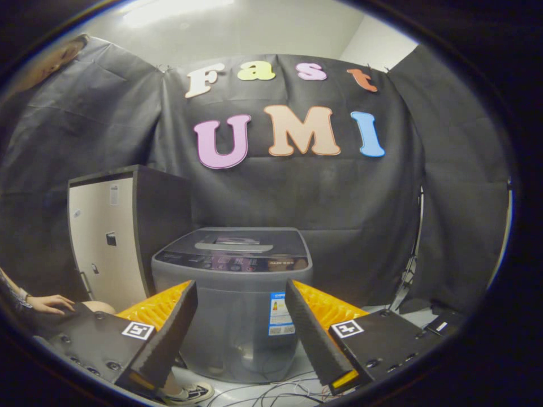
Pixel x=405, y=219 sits 31.3 in from the camera.
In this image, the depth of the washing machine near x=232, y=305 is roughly 12.7 in.
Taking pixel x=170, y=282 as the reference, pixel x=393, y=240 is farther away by 18.1 in.
